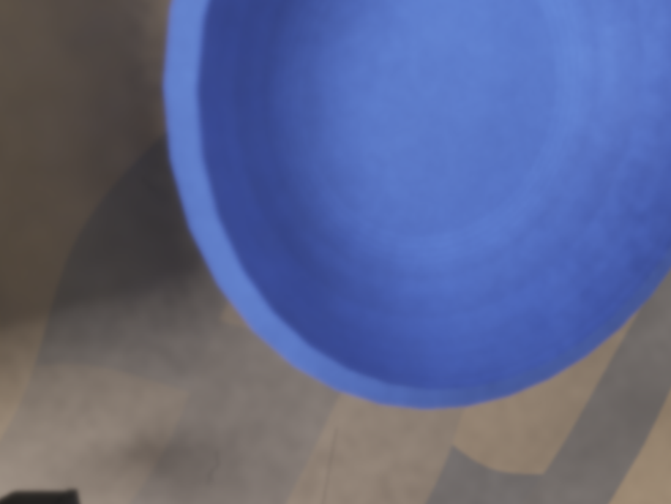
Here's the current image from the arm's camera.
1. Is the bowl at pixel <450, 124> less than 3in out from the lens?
No
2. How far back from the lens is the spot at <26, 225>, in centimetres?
About 8.8cm
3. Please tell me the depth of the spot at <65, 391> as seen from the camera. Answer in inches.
About 3.8in
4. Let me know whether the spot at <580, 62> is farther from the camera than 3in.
Yes
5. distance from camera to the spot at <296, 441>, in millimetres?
About 112mm
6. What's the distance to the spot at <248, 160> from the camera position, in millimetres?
About 85mm
